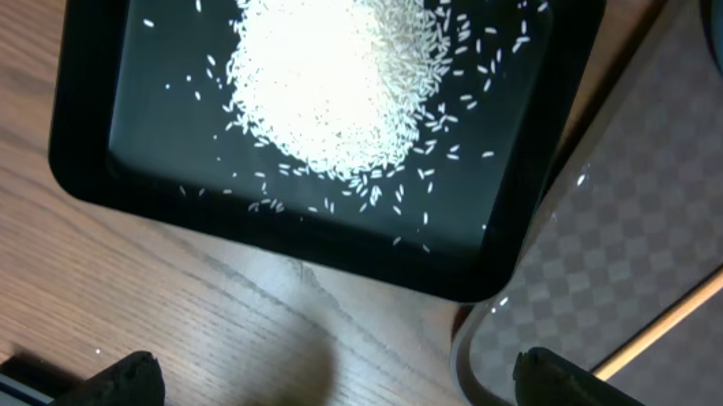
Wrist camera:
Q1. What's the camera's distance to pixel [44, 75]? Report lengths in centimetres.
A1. 27.6 cm

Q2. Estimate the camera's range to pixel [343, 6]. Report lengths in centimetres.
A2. 26.0 cm

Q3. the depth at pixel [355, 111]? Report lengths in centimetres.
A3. 26.9 cm

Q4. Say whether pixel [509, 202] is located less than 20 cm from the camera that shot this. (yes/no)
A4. no

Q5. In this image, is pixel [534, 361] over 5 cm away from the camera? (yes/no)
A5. yes

